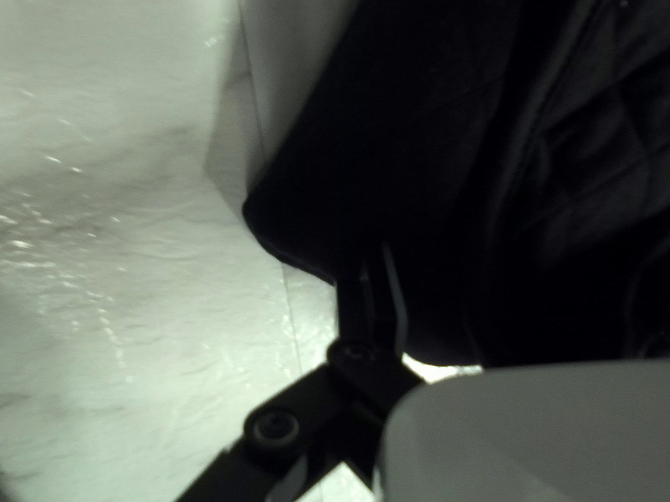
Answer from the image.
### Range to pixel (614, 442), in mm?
66 mm

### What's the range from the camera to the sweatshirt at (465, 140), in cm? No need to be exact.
17 cm

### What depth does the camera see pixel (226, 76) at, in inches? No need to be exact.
7 in

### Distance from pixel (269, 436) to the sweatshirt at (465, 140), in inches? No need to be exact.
5 in

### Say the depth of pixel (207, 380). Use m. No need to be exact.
0.19 m

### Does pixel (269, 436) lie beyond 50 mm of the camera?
Yep

